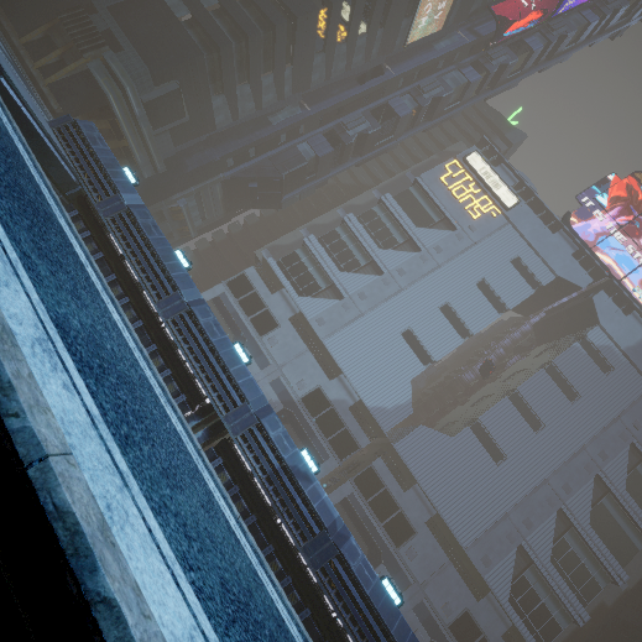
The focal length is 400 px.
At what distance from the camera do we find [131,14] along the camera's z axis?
34.1 metres

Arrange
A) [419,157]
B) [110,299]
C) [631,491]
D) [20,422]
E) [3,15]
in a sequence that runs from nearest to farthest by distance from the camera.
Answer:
[20,422] < [110,299] < [3,15] < [631,491] < [419,157]

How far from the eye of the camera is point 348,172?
7129cm

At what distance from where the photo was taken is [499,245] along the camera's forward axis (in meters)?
51.8

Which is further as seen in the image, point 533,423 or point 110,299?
point 533,423

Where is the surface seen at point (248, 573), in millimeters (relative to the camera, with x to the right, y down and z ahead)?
(-894, 3065, 4757)

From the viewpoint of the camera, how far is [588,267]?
176ft

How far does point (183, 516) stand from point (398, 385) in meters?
42.4

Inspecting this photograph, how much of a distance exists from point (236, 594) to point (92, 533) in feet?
8.10

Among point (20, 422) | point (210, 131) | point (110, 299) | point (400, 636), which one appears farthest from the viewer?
point (210, 131)

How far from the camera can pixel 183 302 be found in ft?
58.5

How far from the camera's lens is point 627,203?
56270 mm

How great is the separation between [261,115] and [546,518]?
5287 cm

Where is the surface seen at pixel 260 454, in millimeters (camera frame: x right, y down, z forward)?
(-2537, 5534, 16287)

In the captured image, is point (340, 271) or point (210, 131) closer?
point (210, 131)

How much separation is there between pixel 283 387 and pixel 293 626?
37.6m

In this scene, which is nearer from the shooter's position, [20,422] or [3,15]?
[20,422]

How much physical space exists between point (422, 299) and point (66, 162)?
3885 centimetres

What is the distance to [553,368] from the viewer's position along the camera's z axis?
47744 mm

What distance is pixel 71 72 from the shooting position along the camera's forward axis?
30754 mm

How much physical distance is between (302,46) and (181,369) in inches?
1454

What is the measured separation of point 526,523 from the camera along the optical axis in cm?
4169

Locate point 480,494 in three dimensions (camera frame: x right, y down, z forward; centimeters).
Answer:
(1667, 1817, 4199)
